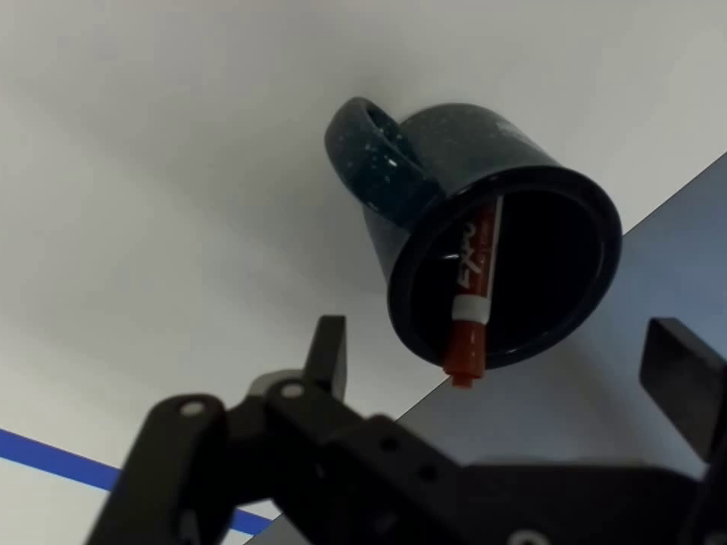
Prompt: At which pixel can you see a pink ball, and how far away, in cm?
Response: pink ball not visible

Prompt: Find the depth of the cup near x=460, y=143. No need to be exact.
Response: 24 centimetres

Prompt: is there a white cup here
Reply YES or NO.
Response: NO

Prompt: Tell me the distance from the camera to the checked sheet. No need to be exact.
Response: not in view

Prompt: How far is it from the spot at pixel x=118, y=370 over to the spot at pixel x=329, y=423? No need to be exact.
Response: 28 centimetres

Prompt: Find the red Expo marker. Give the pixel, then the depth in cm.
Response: x=472, y=265, 26 centimetres

